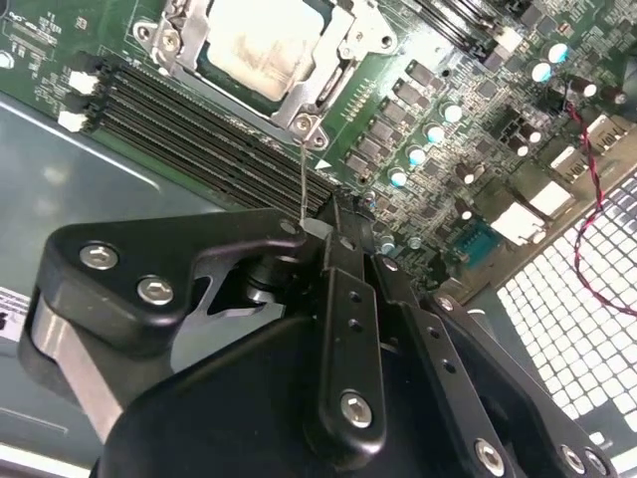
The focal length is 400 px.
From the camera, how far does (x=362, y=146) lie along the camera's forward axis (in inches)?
7.75

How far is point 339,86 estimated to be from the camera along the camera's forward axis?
0.184 metres

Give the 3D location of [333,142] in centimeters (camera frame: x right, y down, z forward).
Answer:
(0.9, -4.8, 20.3)

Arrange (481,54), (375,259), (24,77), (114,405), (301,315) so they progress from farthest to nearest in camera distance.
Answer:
(24,77) > (481,54) > (375,259) > (301,315) > (114,405)

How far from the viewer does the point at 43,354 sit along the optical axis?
0.244 ft

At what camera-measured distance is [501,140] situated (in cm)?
19.0

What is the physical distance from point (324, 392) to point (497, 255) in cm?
18.5

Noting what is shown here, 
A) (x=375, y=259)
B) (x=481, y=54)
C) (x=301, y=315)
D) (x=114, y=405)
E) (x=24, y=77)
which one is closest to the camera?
(x=114, y=405)

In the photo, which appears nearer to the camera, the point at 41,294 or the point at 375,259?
the point at 41,294

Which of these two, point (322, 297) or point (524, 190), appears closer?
point (322, 297)

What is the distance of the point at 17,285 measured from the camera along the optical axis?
0.279 metres

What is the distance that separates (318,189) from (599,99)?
0.142 m

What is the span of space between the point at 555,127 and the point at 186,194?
19.5 centimetres

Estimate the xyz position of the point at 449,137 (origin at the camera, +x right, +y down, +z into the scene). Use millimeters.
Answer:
(68, -51, 201)

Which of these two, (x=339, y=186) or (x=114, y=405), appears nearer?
(x=114, y=405)

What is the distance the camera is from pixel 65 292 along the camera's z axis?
6.5 cm

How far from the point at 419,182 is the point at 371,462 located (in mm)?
173

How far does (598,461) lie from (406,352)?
0.044 m

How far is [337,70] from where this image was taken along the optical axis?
0.179 metres

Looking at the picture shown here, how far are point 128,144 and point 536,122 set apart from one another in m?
0.207

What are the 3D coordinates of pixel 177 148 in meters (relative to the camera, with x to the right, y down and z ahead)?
(-0.072, -0.046, 0.205)

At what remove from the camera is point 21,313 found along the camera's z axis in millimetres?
280

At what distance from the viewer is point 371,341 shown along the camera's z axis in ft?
0.262
